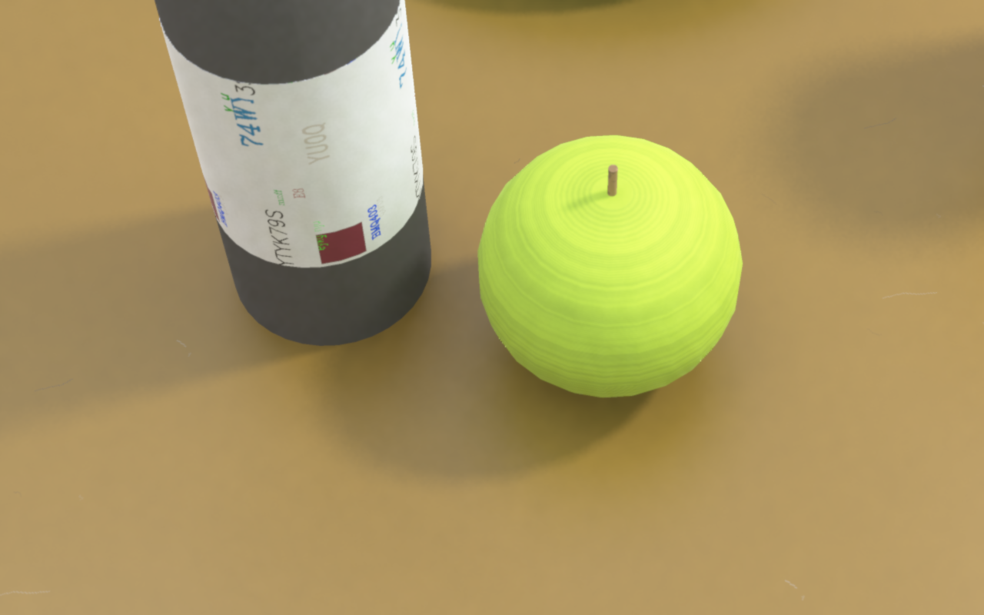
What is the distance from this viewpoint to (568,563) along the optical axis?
454mm

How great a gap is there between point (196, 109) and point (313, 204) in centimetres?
3.9

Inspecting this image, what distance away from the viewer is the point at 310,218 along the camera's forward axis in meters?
0.44

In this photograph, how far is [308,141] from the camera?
0.42 metres

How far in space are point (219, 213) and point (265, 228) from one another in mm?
20

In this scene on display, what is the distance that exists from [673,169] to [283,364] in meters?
0.13

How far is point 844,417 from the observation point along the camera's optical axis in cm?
47.5

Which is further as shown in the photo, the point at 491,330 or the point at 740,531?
the point at 491,330

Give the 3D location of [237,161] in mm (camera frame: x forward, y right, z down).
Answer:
(428, -64, -37)

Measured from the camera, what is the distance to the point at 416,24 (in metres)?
0.56

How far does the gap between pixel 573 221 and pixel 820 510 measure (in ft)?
0.35

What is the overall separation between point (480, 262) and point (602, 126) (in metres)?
0.10

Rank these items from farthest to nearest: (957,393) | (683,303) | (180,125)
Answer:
1. (180,125)
2. (957,393)
3. (683,303)

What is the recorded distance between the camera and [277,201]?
43.7 centimetres

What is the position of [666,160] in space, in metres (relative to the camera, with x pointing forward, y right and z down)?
(0.450, 0.046, -0.039)

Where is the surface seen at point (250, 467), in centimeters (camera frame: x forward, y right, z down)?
(47.3, -6.8, 4.5)

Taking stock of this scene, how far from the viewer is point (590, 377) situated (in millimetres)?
447

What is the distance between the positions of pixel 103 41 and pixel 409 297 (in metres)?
0.15

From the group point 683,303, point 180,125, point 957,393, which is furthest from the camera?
point 180,125

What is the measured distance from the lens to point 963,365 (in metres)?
0.48

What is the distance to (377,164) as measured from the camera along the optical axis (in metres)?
0.44
